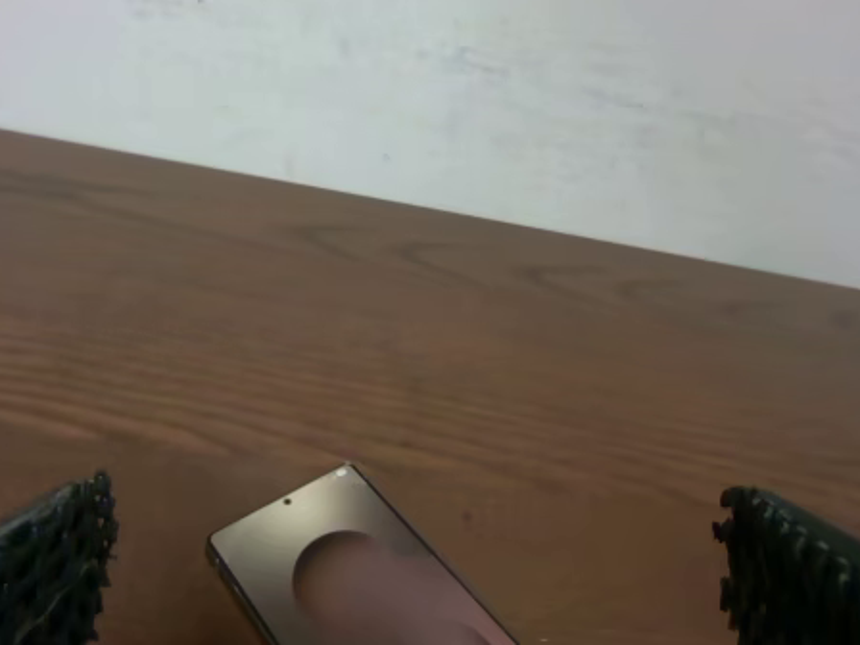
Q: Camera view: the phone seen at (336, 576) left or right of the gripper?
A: left
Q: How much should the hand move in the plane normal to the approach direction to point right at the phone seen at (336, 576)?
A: Move 0.039 m to the left and 0.142 m down.
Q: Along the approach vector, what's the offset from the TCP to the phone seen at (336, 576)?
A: 0.108 m ahead.
